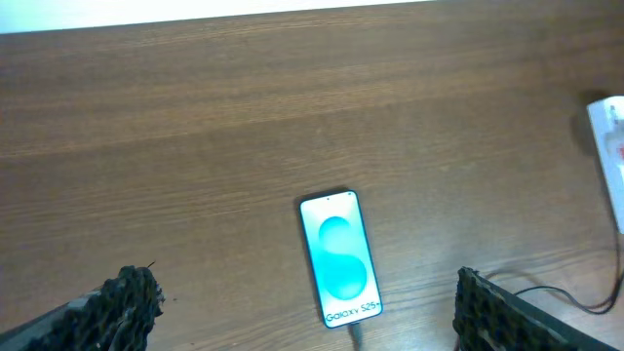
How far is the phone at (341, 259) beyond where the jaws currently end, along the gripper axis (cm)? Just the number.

23.4

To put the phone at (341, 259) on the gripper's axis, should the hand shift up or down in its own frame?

down

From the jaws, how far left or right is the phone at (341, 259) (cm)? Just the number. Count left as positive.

-3.6

